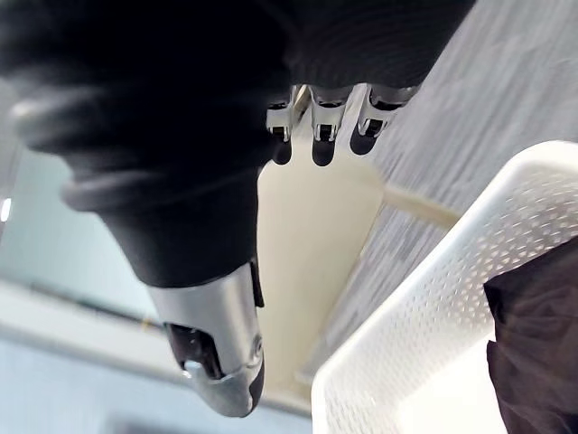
distance from camera to the surface at (459,125):
116.8 cm
the surface at (524,290) vs the surface at (442,318) nearer:
the surface at (524,290)
the surface at (230,379) depth (from camera):
7.9 cm
the surface at (548,245) farther than the surface at (41,14) by:
22.4 cm
camera-to-surface at (356,388) distance:
37.6 cm
Euclidean the surface at (442,318)–the surface at (459,125):
115.5 cm
